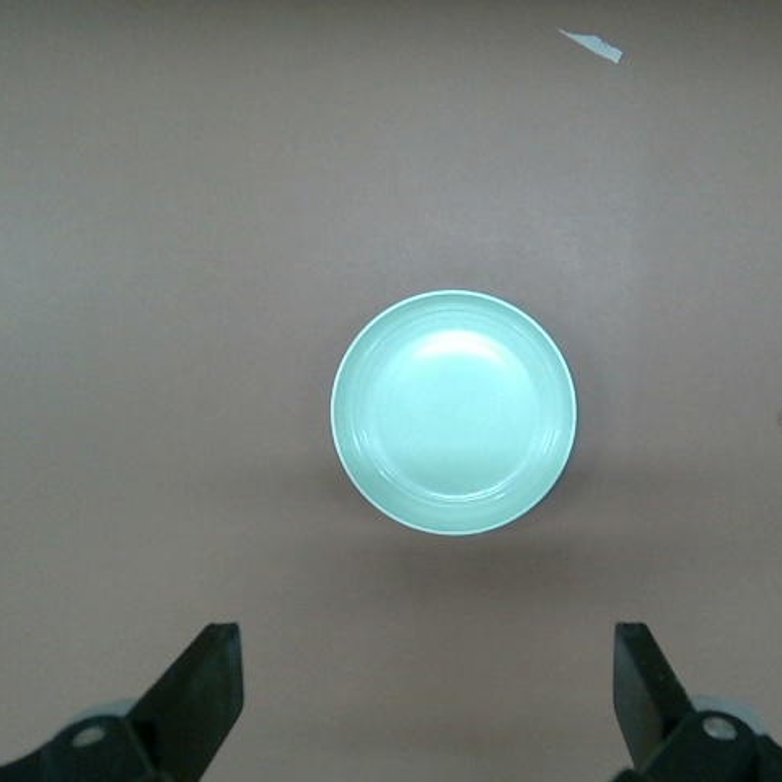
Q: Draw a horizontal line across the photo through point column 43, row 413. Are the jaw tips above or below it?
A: below
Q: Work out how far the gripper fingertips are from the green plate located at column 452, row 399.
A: 369mm
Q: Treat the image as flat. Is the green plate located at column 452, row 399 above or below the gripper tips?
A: above
